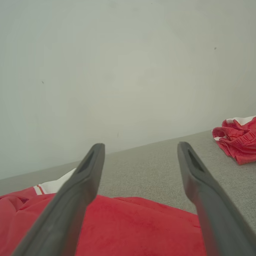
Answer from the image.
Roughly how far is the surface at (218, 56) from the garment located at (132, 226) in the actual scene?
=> 572 millimeters
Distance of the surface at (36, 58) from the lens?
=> 640 millimeters
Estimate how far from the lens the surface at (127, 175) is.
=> 374 millimeters
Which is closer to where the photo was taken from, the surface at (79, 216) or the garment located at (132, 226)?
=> the surface at (79, 216)
